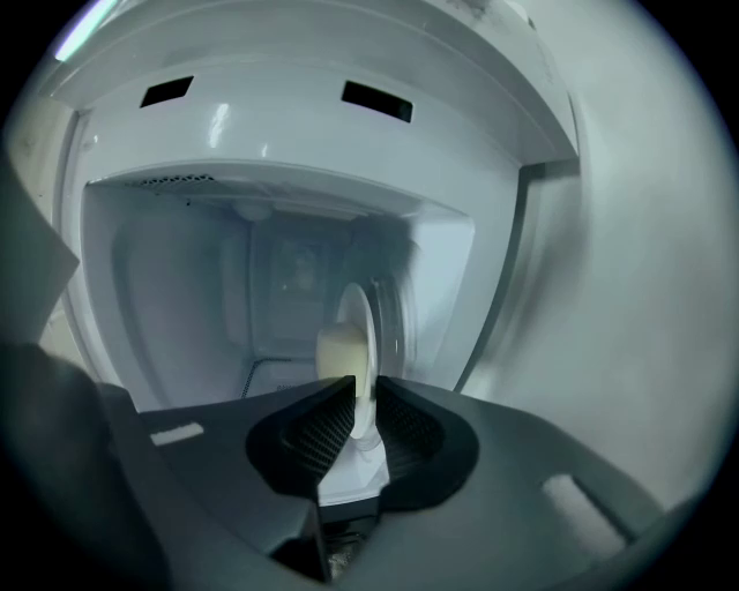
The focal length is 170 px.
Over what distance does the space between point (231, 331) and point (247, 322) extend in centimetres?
3.6

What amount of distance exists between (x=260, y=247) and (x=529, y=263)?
0.336 metres

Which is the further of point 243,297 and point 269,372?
point 269,372

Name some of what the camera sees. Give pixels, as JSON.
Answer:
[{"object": "white plate", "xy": [363, 329]}]

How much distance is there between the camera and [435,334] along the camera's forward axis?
0.297 feet

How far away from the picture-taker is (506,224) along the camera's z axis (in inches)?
2.89

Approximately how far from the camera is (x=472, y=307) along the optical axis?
0.277ft

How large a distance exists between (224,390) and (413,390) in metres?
0.315

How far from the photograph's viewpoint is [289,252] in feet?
0.917

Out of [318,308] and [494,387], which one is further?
[318,308]

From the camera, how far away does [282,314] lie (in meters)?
0.315

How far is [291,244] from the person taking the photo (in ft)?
0.904

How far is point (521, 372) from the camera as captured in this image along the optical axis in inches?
3.21

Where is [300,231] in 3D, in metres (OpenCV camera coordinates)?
(-0.112, -0.101, 0.270)

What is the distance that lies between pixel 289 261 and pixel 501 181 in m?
0.300

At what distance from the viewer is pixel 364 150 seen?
0.045m

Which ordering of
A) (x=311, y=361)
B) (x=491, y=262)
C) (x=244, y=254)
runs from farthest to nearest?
(x=311, y=361)
(x=244, y=254)
(x=491, y=262)

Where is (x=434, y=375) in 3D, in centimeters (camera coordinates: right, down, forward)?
(3.9, 5.0, 9.4)
